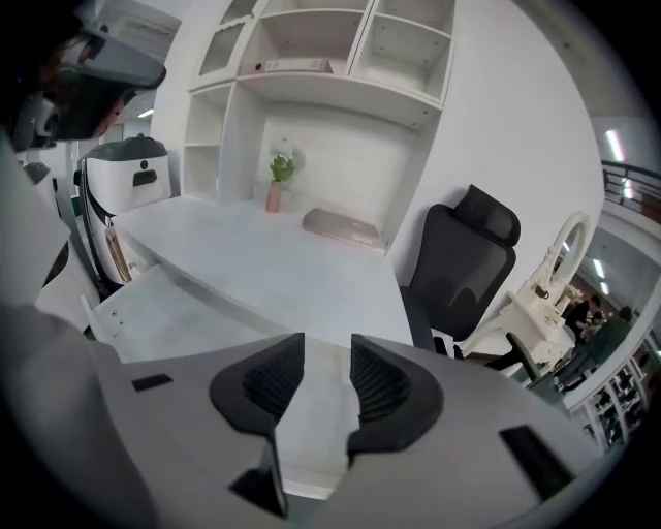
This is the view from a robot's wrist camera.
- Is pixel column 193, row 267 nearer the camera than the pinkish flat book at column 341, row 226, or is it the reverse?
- That would be pixel column 193, row 267.
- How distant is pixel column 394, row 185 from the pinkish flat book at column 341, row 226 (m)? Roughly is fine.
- That's roughly 0.34 m.
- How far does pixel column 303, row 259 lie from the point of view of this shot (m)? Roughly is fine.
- Pixel column 303, row 259 sits about 0.39 m away.
